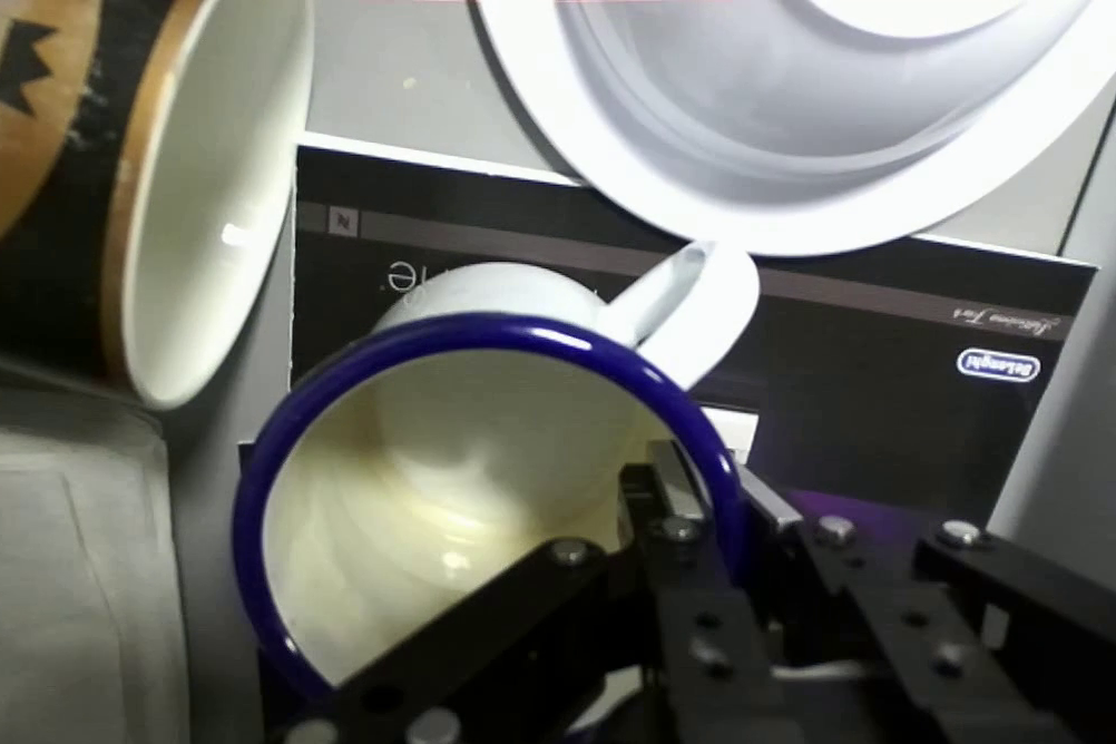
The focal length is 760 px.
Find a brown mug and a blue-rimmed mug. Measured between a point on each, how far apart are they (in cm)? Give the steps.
Brown mug: pixel (71, 129), depth ~ 10.1 cm
Blue-rimmed mug: pixel (443, 449), depth ~ 19.9 cm
Difference in the image plane ~ 6.1 cm
Depth difference = 19.9 - 10.1 = 9.8 cm
Straight-line distance = sqrt(difference in the image plane**2 + depth difference**2) = sqrt(6.1**2 + 9.8**2) = 11.5 cm
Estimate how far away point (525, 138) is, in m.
0.187
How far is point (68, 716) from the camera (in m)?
0.226
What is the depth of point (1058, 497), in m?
0.219
